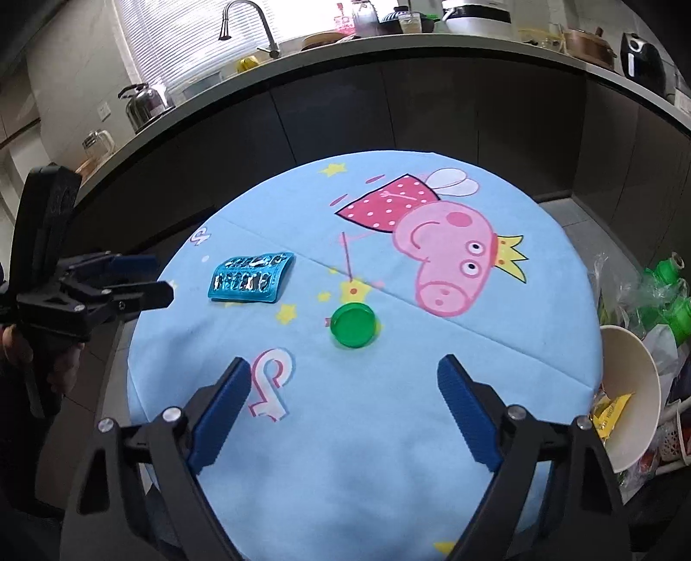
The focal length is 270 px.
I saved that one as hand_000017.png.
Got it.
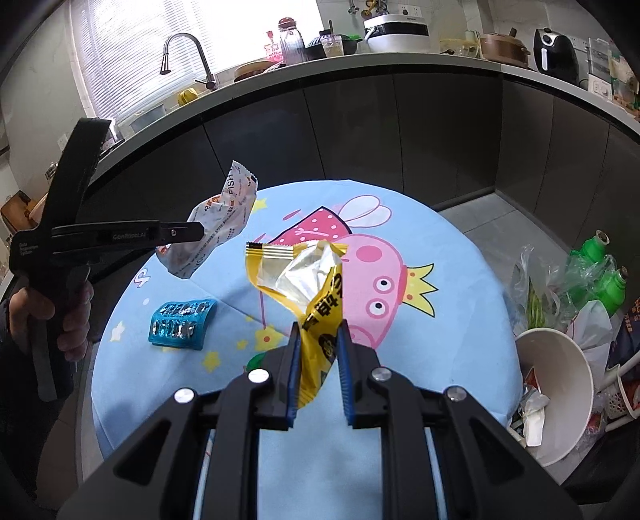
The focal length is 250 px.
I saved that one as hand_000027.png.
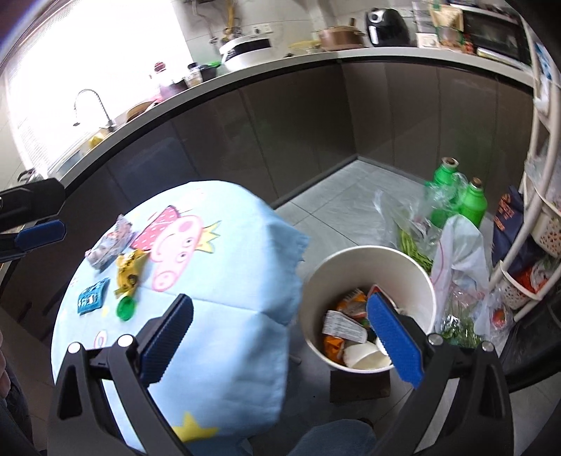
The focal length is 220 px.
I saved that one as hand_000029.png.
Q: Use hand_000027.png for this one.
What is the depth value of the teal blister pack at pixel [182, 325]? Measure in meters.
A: 0.251 meters
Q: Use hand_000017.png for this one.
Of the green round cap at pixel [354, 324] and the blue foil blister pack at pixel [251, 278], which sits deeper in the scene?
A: the blue foil blister pack
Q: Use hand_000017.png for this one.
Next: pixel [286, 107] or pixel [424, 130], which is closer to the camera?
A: pixel [286, 107]
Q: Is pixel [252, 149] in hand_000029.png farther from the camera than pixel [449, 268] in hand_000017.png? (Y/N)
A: Y
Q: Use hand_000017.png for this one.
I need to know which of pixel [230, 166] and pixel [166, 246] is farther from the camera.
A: pixel [166, 246]
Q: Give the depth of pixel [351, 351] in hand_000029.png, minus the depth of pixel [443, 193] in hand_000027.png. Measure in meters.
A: -0.790 meters
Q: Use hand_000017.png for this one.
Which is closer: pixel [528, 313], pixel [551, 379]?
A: pixel [551, 379]
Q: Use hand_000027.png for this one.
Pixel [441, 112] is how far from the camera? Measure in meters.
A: 0.801 meters
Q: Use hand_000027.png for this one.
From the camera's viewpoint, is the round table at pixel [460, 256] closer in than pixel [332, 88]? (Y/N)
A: Y
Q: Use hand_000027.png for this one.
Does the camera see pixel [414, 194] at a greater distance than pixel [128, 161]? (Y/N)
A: Y
